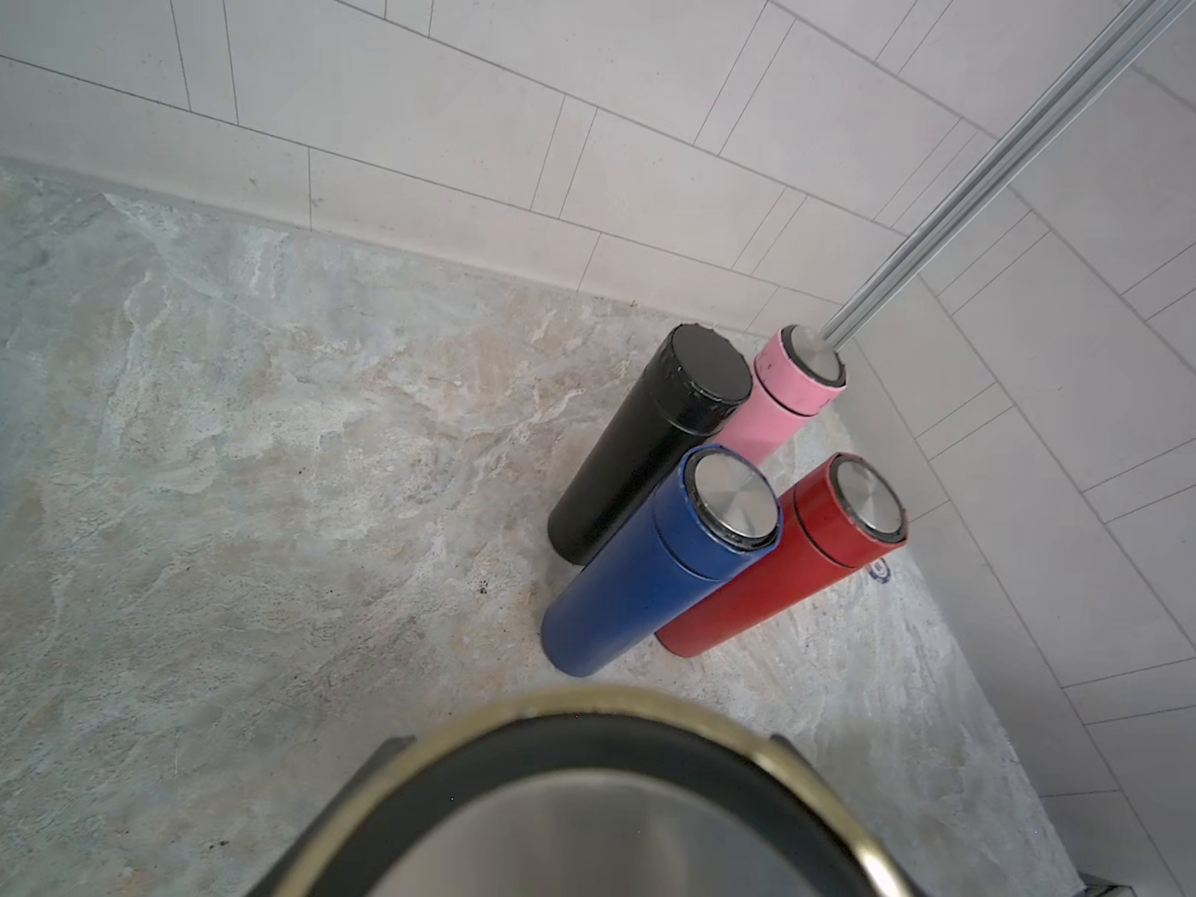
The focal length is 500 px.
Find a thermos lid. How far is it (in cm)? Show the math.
Pixel: (697, 371)
Edge pixels: (661, 345), (732, 411)
Apparent size = √((732 - 661)² + (411 - 345)²) = 97 px
Actual size ≈ 5.7 cm
Distance from the camera = focal length · actual size / apparent size = 500 · 5.7 / 97 = 29.4 cm
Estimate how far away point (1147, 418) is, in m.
0.522
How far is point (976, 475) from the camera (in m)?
0.653
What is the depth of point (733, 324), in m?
0.810
